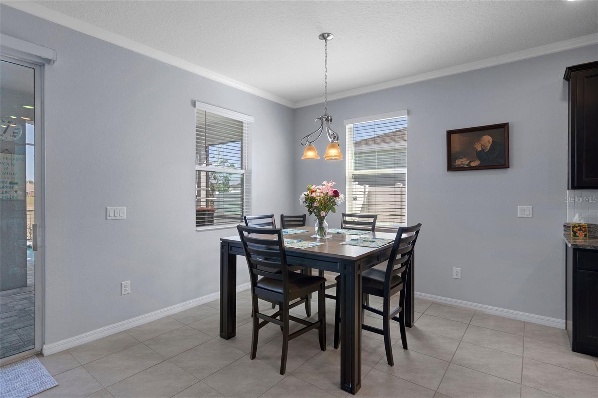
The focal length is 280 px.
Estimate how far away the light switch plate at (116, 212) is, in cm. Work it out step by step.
Edges: (105, 213), (126, 213)
Physical size ≈ 19.5 cm
Size in pixels = 126 − 105 = 21 px
Depth = focal length × physical size / size in pixels = 280 × 19.5 / 21 = 260.0 cm
